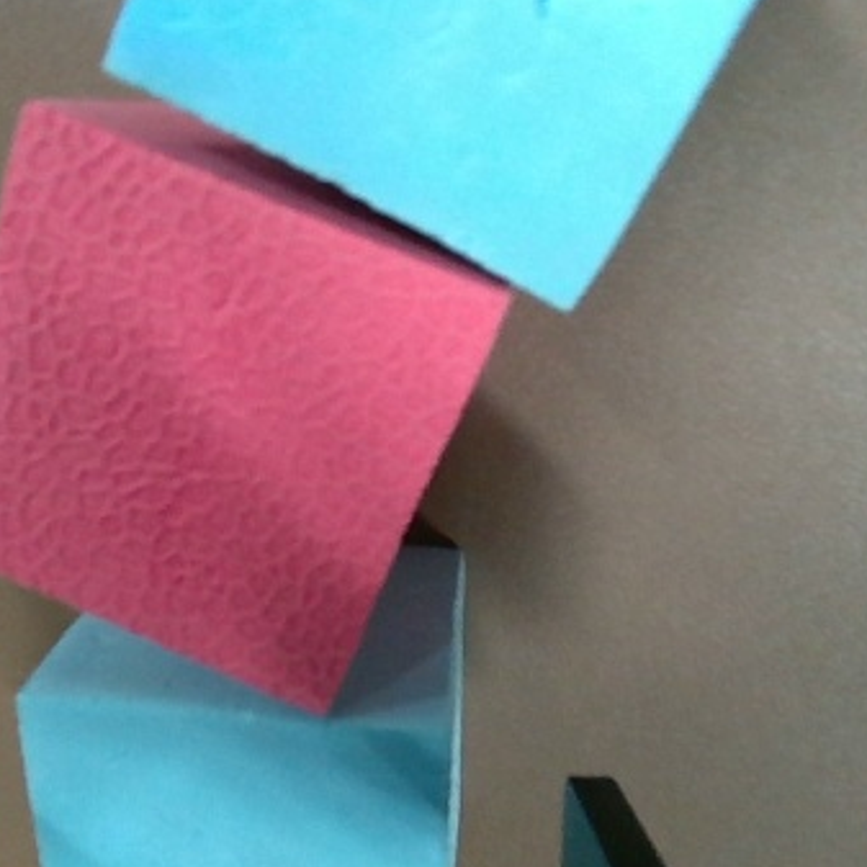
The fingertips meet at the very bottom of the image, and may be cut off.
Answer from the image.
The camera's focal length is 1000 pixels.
<question>What's the straight-line gap from fingertip to the light blue block @ (472, 21)?</question>
<answer>About 0.126 m</answer>
